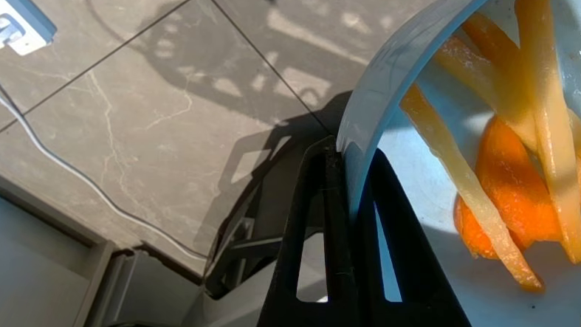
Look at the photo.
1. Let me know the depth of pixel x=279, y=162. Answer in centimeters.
Around 75.5 centimeters.
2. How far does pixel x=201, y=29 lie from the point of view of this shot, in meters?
The depth is 0.632 meters.
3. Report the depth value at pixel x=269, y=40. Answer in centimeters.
The camera is 63.4 centimeters from pixel x=269, y=40.
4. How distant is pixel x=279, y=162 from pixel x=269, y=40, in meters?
My estimate is 0.201 meters.
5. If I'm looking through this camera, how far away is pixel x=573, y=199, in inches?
5.1 inches or so.
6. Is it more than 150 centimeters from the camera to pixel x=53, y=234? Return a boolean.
false
